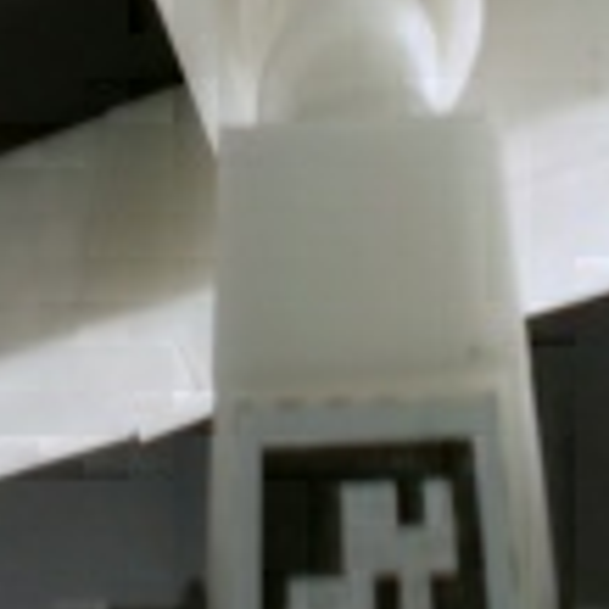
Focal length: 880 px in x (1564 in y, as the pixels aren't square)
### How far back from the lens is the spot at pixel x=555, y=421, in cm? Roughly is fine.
22

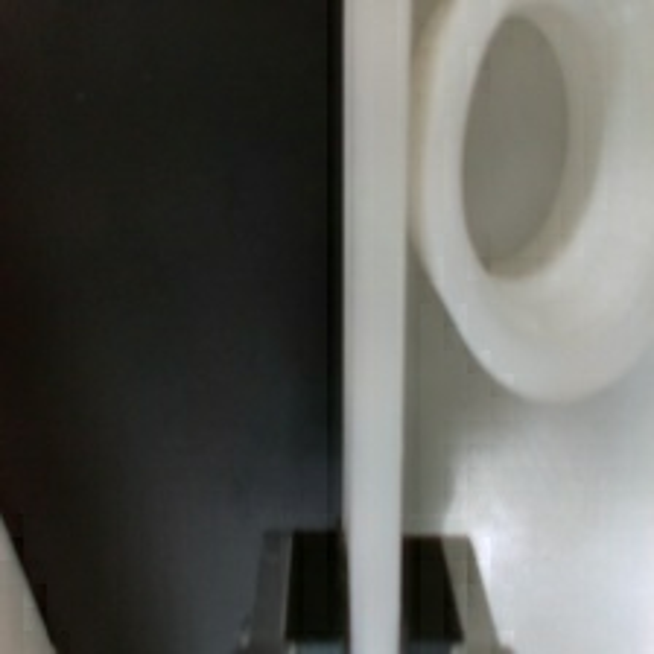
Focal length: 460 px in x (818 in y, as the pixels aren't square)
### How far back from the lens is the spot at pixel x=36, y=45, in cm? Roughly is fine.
9

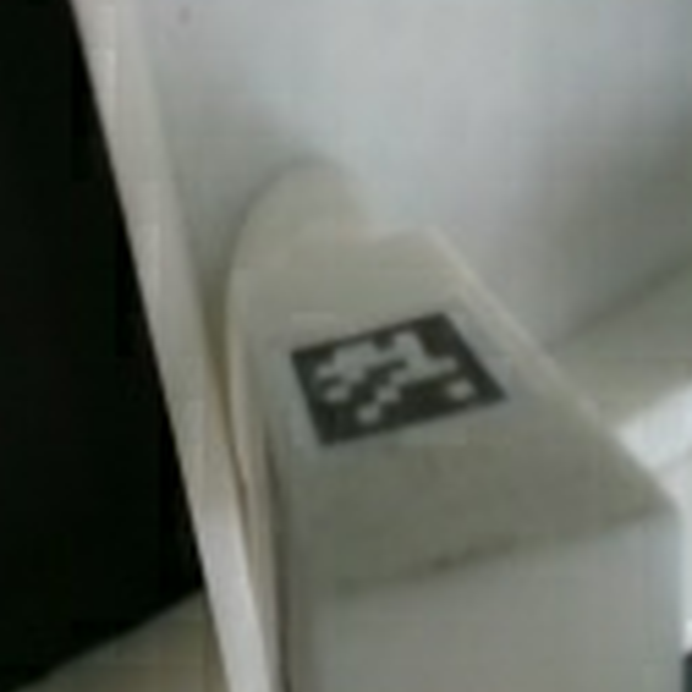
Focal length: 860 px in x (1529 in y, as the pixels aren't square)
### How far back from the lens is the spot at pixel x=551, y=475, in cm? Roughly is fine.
8

